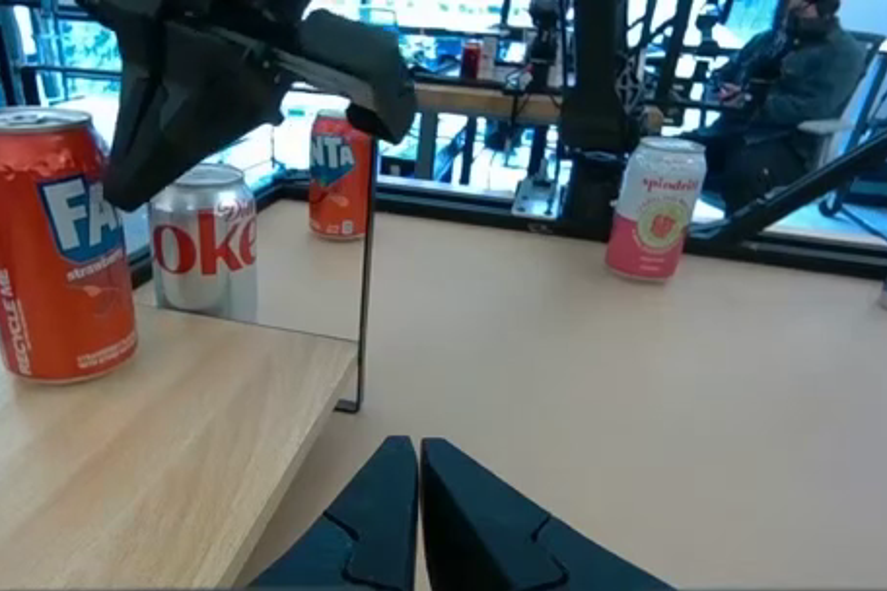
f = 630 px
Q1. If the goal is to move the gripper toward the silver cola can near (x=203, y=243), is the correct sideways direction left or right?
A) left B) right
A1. A

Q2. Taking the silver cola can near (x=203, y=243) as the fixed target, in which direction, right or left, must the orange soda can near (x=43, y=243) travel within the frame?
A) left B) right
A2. B

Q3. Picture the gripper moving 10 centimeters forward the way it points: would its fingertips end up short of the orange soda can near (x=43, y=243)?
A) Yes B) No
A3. A

